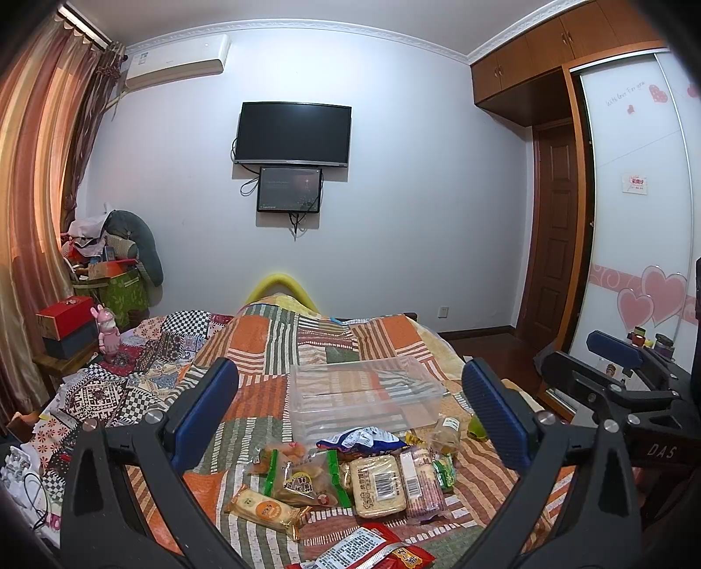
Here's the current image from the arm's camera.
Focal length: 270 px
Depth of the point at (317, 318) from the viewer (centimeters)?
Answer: About 109.1 centimeters
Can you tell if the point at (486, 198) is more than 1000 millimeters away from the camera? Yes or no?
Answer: Yes
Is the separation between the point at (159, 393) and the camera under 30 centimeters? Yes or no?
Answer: No
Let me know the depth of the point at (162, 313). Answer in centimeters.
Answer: About 159.6 centimeters
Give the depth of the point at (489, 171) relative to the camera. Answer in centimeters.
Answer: About 190.8 centimeters
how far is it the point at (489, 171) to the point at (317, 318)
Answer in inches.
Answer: About 73.8 inches
